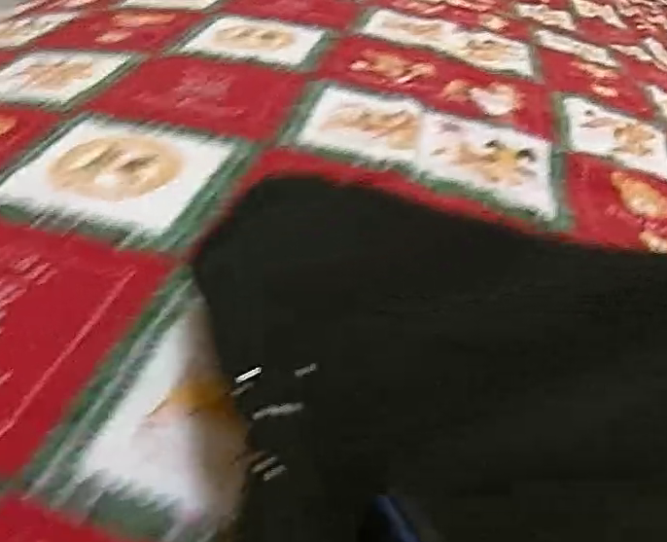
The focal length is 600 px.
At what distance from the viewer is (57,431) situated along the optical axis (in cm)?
13.9

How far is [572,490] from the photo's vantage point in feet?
0.394

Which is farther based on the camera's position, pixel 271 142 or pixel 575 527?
pixel 271 142

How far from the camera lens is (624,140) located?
34.4 centimetres

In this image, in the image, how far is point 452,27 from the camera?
466 millimetres

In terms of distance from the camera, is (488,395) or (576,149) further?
(576,149)

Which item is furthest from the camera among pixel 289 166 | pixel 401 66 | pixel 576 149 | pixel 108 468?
pixel 401 66

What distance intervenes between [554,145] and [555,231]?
90mm

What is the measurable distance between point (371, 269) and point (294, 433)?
0.052 metres

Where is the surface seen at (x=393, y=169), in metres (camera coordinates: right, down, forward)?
(0.028, -0.045, 0.269)

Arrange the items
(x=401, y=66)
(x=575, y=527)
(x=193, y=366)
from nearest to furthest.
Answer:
(x=575, y=527) < (x=193, y=366) < (x=401, y=66)

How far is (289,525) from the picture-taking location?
10.4 cm

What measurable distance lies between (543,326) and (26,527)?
0.139 metres

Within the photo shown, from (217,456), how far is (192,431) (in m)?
0.010

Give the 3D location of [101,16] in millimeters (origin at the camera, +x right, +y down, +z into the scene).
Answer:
(-166, -204, 411)

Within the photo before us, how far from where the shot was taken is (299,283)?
148 millimetres

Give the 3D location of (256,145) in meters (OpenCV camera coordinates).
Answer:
(-0.034, -0.058, 0.269)

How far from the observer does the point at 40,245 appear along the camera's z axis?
19.1cm

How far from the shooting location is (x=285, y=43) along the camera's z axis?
382 millimetres

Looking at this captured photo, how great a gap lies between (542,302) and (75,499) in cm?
13.1

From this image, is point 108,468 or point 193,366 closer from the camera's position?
point 108,468

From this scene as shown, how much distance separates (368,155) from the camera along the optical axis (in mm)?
276

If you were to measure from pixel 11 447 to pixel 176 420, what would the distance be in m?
0.045
